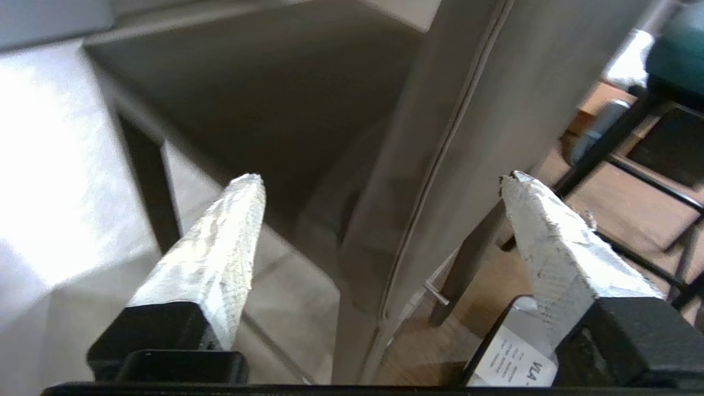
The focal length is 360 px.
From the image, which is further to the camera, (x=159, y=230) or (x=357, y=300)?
(x=159, y=230)

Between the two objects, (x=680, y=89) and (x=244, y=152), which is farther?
(x=680, y=89)

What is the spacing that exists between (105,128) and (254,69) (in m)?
1.035

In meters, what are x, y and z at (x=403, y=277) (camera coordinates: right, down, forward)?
(0.033, 0.048, 0.234)

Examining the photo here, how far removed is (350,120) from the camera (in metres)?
0.346

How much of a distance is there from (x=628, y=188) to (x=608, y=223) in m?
0.293

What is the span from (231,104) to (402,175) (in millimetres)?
224

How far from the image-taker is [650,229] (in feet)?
4.018

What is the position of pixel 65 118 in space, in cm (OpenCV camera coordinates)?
(-92.8, -27.7, 115.2)

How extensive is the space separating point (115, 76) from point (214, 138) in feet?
0.476

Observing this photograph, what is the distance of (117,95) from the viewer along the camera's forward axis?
0.362 metres

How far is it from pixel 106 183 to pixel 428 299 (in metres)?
0.913

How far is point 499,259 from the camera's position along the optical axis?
100.4 centimetres

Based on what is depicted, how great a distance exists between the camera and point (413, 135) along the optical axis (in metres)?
0.172

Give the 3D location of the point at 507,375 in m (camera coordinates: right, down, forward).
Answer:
(0.226, 0.251, 0.519)

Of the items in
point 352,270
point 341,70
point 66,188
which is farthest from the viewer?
point 66,188

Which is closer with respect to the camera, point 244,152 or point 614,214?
point 244,152

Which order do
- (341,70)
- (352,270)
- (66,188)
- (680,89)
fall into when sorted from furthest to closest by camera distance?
(66,188), (680,89), (341,70), (352,270)

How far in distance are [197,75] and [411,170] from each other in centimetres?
28.8

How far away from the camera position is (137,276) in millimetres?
797

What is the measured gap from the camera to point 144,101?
0.335 meters

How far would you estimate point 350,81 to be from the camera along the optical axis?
0.399 metres

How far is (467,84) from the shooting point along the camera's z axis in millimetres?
146
